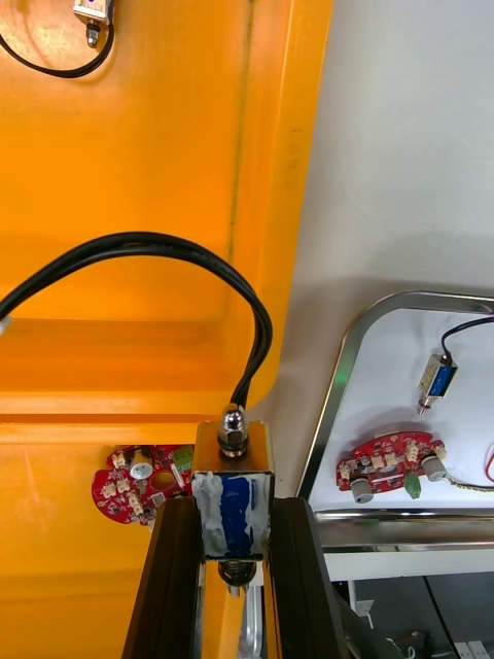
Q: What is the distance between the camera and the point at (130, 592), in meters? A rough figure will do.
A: I'd say 0.40 m.
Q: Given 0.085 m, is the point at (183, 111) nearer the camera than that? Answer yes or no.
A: no
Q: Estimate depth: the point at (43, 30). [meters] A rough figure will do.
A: Estimated at 0.18 m.
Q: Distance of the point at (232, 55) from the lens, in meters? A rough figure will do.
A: That's 0.20 m.
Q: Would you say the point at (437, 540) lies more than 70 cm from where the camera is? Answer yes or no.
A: no
